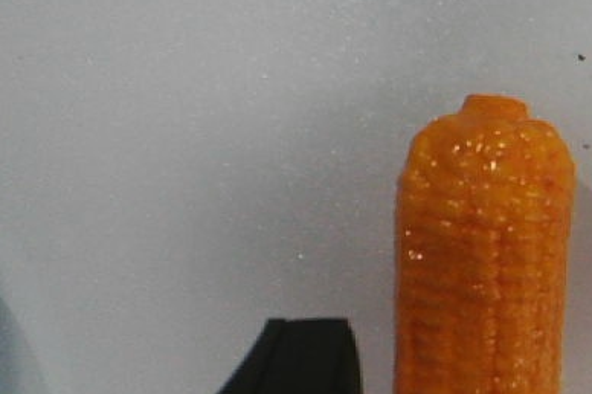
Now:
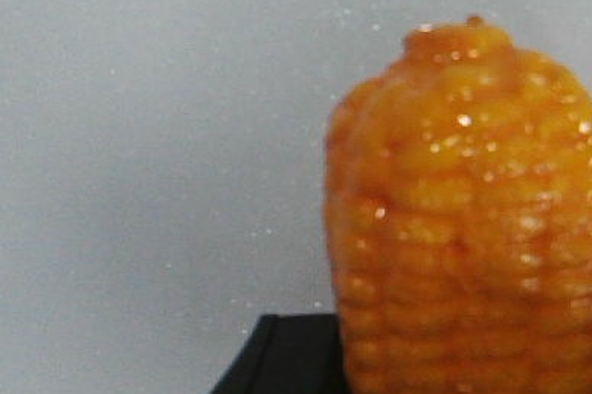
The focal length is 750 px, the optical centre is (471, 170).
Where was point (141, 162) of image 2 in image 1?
[225, 219]
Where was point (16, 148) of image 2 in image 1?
[146, 217]
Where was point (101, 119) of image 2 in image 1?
[201, 194]
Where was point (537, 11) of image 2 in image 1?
hidden
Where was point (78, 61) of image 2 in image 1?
[188, 160]
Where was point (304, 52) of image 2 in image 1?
[326, 144]
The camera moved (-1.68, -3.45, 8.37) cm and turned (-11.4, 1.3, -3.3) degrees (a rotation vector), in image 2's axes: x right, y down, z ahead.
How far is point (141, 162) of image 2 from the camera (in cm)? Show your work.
In image 1: (225, 219)
Lens distortion: small
With the camera's turn undone = (225, 219) rotated by (11.4, -1.3, 3.3) degrees = (206, 54)
Disparity in y = 54 − 162 = -108 px
Pixels from centre = 54 − 170 = -116 px
Depth = (focal length × move down − pixels from centre × move ahead) ÷ disparity = (750 × (-3.45) − (-116) × 8.37) ÷ (-108) = (-2587.5 − (-970.92)) ÷ (-108) = -1616.58 ÷ (-108) = 15.0 cm
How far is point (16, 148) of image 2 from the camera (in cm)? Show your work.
In image 1: (146, 217)
Lens distortion: small
With the camera's turn undone = (146, 217) rotated by (11.4, -1.3, 3.3) degrees = (124, 47)
Disparity in x = 124 − 16 = 108 px
Pixels from centre = 124 − 471 = -347 px
Depth = (focal length × move right − pixels from centre × move ahead) ÷ disparity = (750 × (-1.68) − (-347) × 8.37) ÷ 108 = (-1260 − (-2904.39)) ÷ 108 = 1644.39 ÷ 108 = 15.2 cm
